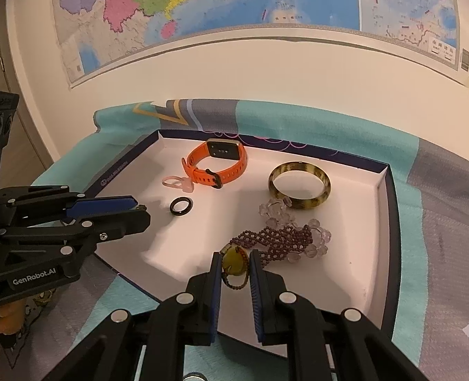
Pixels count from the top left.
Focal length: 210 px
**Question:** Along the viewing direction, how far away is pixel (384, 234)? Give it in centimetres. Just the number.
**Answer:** 14.0

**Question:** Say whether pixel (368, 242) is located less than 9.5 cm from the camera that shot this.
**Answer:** no

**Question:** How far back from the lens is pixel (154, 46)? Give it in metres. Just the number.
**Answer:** 0.293

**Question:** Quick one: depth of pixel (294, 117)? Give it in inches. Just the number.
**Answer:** 10.2

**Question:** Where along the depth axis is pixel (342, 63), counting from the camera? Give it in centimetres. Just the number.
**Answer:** 19.7

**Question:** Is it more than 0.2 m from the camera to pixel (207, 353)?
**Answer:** no

